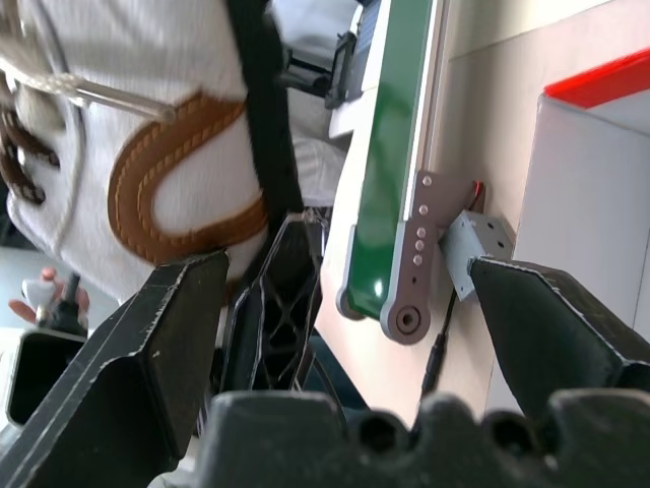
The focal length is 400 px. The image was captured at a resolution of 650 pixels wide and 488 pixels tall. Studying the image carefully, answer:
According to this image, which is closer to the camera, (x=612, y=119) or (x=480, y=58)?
(x=612, y=119)

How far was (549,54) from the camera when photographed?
0.28 m

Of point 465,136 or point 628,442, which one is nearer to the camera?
point 628,442

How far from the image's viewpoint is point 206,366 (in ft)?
0.28

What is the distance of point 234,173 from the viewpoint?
10.0 centimetres

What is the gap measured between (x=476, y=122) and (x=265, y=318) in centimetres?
29.7

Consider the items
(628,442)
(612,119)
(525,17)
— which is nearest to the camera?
(628,442)

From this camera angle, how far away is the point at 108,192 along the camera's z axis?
9.6 centimetres

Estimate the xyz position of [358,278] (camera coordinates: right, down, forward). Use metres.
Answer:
(0.034, 0.033, 0.372)

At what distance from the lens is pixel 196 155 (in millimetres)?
95

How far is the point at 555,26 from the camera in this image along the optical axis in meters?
0.28

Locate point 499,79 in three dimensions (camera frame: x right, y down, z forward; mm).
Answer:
(143, -131, 322)

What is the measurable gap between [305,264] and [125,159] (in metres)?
0.05

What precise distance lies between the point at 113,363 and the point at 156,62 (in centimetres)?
6.3

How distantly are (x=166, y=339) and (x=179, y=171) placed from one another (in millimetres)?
46

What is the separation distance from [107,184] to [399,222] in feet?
0.83

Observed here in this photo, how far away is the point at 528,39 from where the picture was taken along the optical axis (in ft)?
0.98

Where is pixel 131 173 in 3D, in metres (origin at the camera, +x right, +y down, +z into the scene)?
(-0.044, -0.016, 0.094)

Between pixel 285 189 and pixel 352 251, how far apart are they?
0.29m

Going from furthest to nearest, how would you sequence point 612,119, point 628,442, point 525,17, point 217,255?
point 525,17 > point 612,119 > point 217,255 > point 628,442

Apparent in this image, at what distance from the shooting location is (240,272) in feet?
0.36

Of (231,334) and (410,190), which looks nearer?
(231,334)

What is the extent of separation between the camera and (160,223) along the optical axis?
9.9cm
